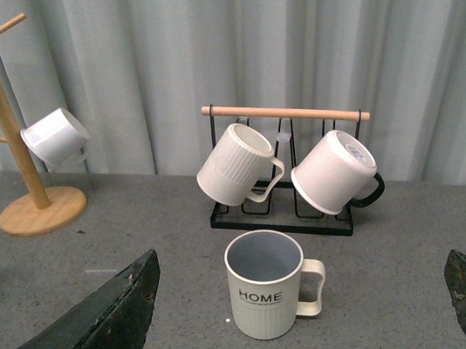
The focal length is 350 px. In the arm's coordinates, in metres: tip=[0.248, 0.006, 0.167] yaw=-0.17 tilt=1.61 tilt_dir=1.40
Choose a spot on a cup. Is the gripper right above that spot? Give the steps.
Cup: at (264, 285)
Going straight down, the gripper lands: below the picture
Gap right in the picture ~ -0.015 m
Gap up in the picture ~ 0.173 m
Picture right, in the arm's axes = (cos(yaw), sin(yaw)) = (cos(-0.17), sin(-0.17)) = (0.986, -0.169)
Picture up, in the arm's axes = (-sin(yaw), cos(yaw)) = (0.169, 0.986)
Move = gap right * picture right + gap up * picture up = -0.015 * (0.986, -0.169) + 0.173 * (0.169, 0.986) = (0.014, 0.173) m
Target = tip + move = (0.248, 0.006) + (0.014, 0.173) = (0.262, 0.179) m
Distance to move = sqrt(0.014**2 + 0.173**2) = 0.174 m
Lined up (within 0.02 m)? 0.174 >= 0.02, so no
